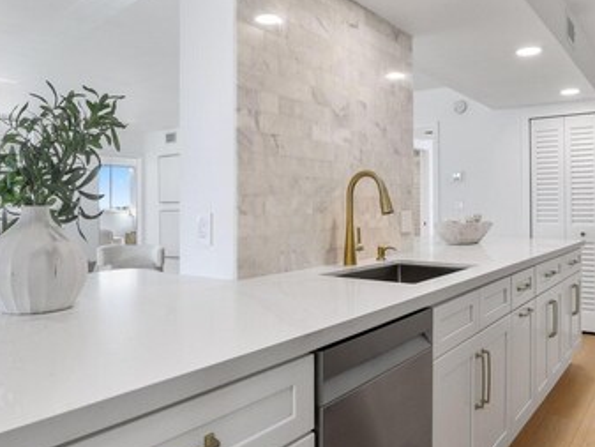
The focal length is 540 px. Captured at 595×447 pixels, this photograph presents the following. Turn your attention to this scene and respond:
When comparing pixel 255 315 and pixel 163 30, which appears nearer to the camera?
pixel 255 315

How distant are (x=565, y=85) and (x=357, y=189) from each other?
2.50 meters

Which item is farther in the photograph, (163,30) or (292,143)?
(163,30)

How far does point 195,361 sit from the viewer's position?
2.76 feet

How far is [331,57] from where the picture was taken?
7.44 ft

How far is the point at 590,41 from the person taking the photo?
12.8 feet

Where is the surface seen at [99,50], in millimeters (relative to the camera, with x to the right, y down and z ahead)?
(-1547, -1353, 4204)

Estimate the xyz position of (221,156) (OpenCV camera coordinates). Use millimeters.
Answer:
(-260, -229, 1841)

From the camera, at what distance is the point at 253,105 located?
1.87 meters

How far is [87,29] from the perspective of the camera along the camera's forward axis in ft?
12.2

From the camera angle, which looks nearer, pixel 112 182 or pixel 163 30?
pixel 163 30

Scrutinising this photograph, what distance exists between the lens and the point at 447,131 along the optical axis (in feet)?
17.7

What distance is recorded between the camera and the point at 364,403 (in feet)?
4.03

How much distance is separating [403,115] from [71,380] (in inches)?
94.3

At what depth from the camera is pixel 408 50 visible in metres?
2.89

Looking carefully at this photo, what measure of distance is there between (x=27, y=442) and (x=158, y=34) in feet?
12.0

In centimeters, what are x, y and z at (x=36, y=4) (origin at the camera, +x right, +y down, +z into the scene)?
(-159, -134, 327)

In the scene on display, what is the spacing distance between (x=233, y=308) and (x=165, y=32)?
3052 mm

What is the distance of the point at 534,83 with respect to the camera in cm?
401

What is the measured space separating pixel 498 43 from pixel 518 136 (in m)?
2.15

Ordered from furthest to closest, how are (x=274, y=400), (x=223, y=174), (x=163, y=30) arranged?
(x=163, y=30), (x=223, y=174), (x=274, y=400)

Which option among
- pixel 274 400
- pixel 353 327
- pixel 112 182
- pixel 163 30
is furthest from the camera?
pixel 112 182

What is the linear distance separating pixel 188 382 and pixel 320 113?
1592 millimetres
